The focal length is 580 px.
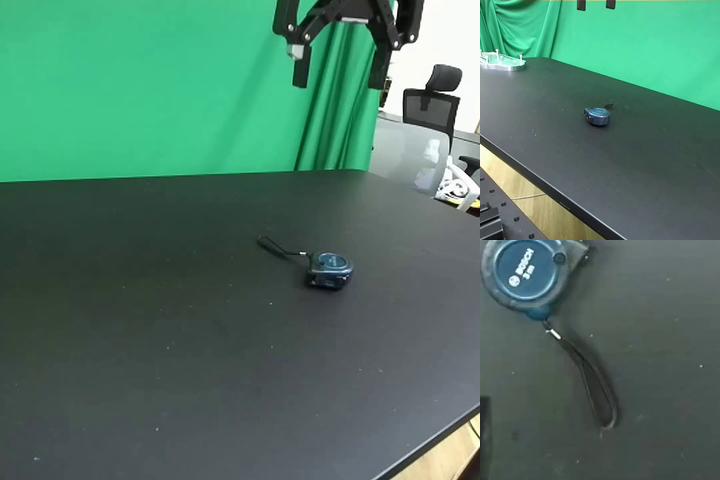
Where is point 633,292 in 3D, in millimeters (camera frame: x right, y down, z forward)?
(22, -47, 409)

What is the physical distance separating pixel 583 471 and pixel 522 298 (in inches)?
6.14

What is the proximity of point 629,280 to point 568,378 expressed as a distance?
85 millimetres

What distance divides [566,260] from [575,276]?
0.114ft

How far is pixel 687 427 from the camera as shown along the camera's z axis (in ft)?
1.462

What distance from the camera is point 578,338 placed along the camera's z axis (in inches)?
16.56

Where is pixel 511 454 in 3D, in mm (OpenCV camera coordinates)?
(-70, 74, 452)

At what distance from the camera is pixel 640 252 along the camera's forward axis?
0.400 m

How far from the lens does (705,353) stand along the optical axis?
42.5cm

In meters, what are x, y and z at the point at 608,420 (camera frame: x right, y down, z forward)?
(0.006, 0.045, 0.443)

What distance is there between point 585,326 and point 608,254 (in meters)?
0.053

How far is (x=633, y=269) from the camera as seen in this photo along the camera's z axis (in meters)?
0.404

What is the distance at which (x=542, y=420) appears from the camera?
443 millimetres

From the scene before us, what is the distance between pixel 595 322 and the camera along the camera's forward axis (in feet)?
1.367

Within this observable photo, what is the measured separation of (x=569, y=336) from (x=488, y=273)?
80mm

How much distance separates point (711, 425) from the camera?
0.445m

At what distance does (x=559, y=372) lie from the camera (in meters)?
0.430
